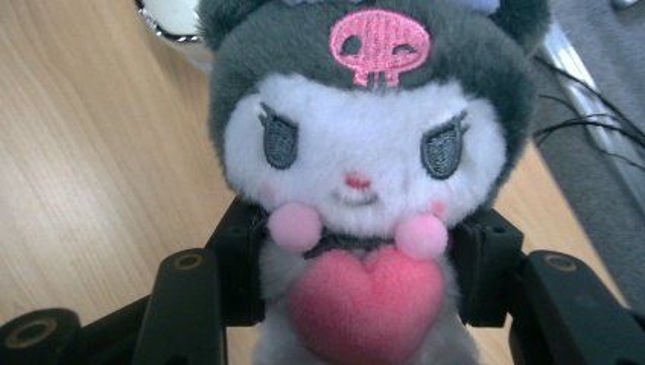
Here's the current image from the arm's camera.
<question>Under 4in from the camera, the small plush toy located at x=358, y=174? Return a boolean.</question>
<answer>true</answer>
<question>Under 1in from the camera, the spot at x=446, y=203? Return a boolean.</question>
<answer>false</answer>
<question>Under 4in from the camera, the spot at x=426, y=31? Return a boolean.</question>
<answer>true</answer>
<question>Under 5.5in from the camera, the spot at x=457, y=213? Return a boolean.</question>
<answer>true</answer>
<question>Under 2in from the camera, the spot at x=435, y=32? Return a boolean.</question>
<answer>false</answer>
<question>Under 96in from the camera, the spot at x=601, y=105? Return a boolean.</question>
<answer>true</answer>
